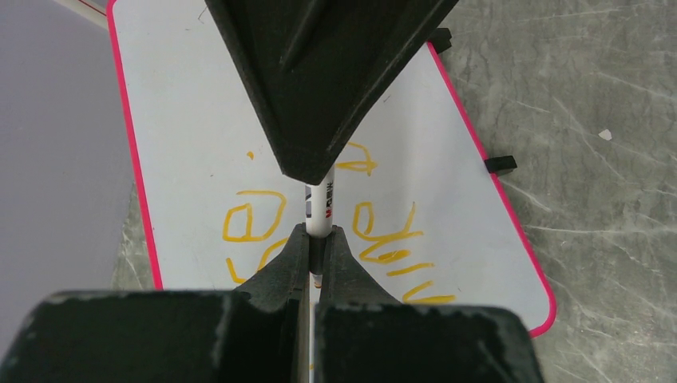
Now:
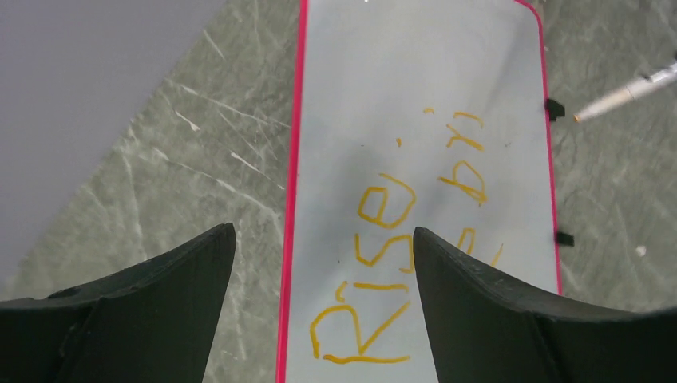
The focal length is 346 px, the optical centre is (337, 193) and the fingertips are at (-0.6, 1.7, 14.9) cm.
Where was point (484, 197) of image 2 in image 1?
[372, 164]
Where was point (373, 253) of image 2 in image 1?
[251, 270]
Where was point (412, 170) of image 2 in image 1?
[273, 174]
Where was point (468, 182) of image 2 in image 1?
[346, 158]
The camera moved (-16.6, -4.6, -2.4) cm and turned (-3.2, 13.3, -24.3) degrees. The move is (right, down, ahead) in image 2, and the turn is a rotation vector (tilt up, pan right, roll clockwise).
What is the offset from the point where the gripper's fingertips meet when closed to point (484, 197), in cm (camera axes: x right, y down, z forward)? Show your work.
Same point in image 1: (372, 164)
Lens distortion: small
Corrected for the turn = (372, 164) rotated by (3.2, -13.3, 24.3) degrees = (307, 145)
Shift in x = 307 - 484 = -177 px
Pixels from centre = 307 - 337 = -30 px
Depth = (focal length * move right - pixels from centre * move ahead) / shift = (346 * (-16.6) - (-30) * (-2.4)) / (-177) = (-5743.6 - 72) / (-177) = -5815.6 / (-177) = 32.9 cm
Right of the camera = (x - centre x) * depth / focal length = (484 - 337) * 32.9 / 346 = 14.0 cm
Down from the camera = (y - centre y) * depth / focal length = (197 - 193) * 32.9 / 346 = 0.4 cm
Offset = (right, down, depth) - fingertips = (14.0, 0.4, 32.9) - (-0.6, 1.7, 14.9) = (14.6, -1.3, 18.0) cm
Between the fingers? no
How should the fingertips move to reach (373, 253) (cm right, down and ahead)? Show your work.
Same point in image 1: (251, 270)
Lens distortion: small
Corrected for the turn = (251, 270) rotated by (3.2, -13.3, 24.3) degrees = (139, 193)
Shift in x = 139 - 373 = -234 px
Pixels from centre = 139 - 337 = -198 px
Depth = (focal length * move right - pixels from centre * move ahead) / shift = (346 * (-16.6) - (-198) * (-2.4)) / (-234) = (-5743.6 - 475.2) / (-234) = -6218.8 / (-234) = 26.6 cm
Right of the camera = (x - centre x) * depth / focal length = (373 - 337) * 26.6 / 346 = 2.8 cm
Down from the camera = (y - centre y) * depth / focal length = (253 - 193) * 26.6 / 346 = 4.6 cm
Offset = (right, down, depth) - fingertips = (2.8, 4.6, 26.6) - (-0.6, 1.7, 14.9) = (3.4, 2.9, 11.7) cm
Between the fingers? no
